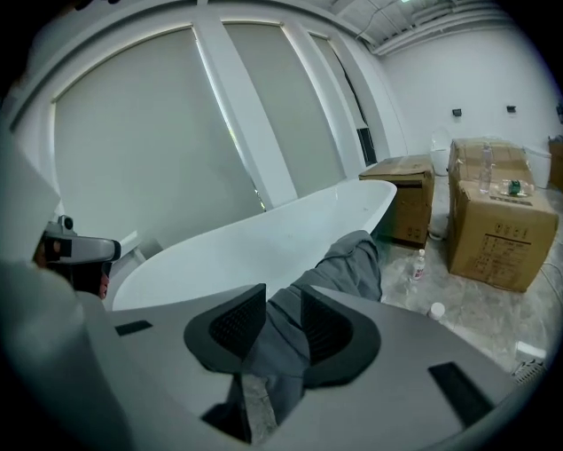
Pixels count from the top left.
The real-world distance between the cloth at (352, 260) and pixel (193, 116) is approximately 45.7 inches.
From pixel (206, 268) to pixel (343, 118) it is 63.1 inches.
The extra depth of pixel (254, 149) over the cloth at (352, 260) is 20.8 inches.
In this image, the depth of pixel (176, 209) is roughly 29.1 inches.
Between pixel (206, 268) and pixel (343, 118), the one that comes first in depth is pixel (206, 268).
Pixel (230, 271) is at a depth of 28.0 inches.
